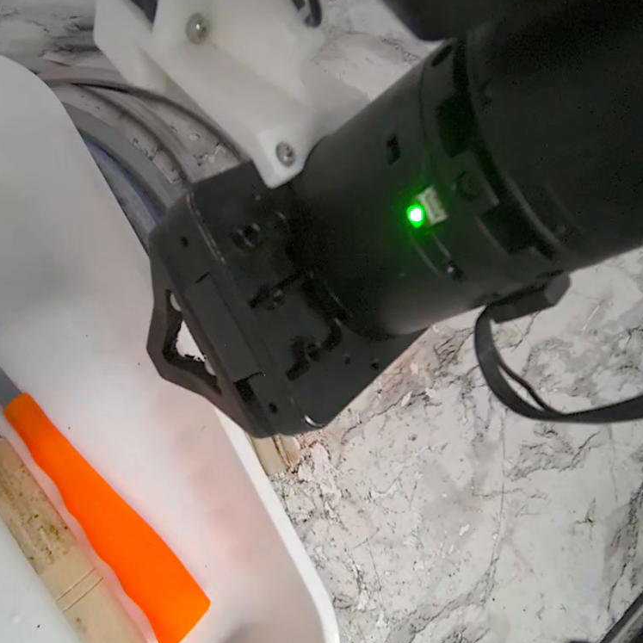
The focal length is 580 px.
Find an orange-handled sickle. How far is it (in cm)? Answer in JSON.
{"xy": [156, 580], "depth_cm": 30.0}
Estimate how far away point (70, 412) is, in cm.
32.4
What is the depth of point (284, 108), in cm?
15.6
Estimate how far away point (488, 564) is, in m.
0.378
